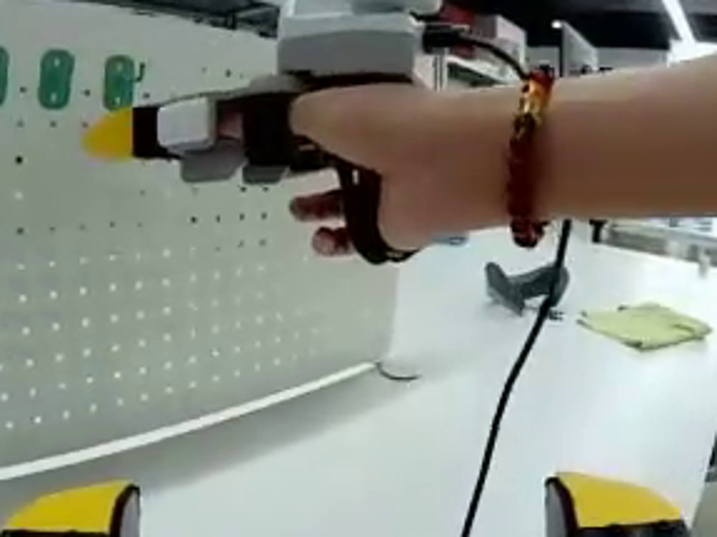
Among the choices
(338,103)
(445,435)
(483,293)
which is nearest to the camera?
(338,103)

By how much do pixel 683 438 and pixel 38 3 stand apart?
739 millimetres

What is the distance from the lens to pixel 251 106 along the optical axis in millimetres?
231

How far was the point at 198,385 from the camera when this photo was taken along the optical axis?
0.478 metres

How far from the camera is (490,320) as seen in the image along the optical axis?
90.4cm

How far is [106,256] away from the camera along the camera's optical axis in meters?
0.383

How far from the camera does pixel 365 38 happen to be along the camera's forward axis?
0.214 metres

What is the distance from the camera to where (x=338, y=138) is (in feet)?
0.717

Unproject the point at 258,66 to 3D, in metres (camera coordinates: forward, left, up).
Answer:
(0.450, 0.090, 0.184)

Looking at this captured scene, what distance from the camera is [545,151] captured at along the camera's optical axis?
180 millimetres

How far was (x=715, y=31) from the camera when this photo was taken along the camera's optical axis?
4.301 meters

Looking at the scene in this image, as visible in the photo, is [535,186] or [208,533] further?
[208,533]

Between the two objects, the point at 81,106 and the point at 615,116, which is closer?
the point at 615,116

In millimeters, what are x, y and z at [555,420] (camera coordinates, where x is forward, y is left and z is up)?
(551, -223, -173)

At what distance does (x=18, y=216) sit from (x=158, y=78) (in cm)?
15.5

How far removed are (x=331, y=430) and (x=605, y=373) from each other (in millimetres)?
421

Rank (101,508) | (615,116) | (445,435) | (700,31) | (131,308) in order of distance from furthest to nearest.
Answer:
(700,31), (445,435), (131,308), (615,116), (101,508)

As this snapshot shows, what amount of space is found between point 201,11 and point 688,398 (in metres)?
3.011

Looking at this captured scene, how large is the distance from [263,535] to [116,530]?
30.1 centimetres

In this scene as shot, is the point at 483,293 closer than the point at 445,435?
No

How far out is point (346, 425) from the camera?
0.526m

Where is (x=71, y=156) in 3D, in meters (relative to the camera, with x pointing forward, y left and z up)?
(0.344, 0.212, 0.082)
